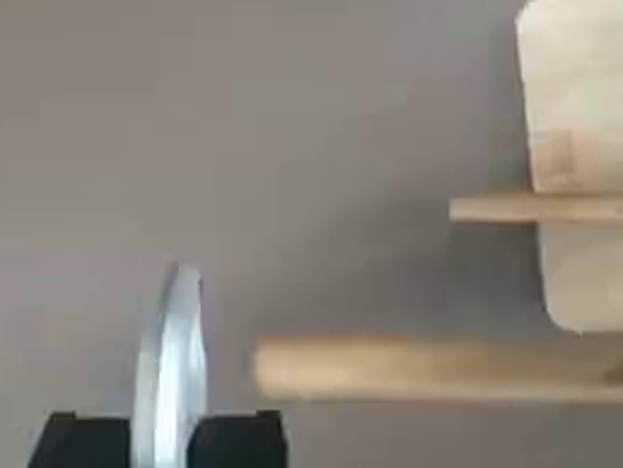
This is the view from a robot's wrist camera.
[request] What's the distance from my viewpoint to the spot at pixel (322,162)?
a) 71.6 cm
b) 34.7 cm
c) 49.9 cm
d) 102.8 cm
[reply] c)
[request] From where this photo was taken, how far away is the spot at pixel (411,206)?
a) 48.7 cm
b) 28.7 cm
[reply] a)
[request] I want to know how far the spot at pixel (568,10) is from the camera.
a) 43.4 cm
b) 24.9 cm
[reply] a)
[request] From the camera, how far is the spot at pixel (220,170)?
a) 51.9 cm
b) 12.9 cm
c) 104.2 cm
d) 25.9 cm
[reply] a)
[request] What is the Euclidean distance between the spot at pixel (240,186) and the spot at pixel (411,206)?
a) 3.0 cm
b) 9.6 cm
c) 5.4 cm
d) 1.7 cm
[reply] b)
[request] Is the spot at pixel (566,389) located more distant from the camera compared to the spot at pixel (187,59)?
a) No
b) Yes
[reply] a)
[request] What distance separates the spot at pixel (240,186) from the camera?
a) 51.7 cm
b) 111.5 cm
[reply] a)
